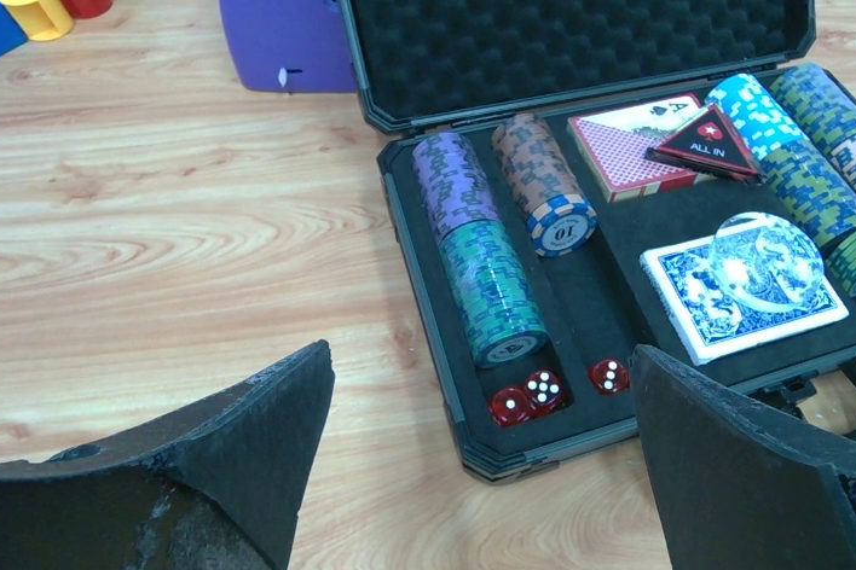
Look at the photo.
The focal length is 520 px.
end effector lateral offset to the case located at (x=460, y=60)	1.6 cm to the left.
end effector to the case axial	25.5 cm.
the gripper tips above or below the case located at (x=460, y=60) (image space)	Below.
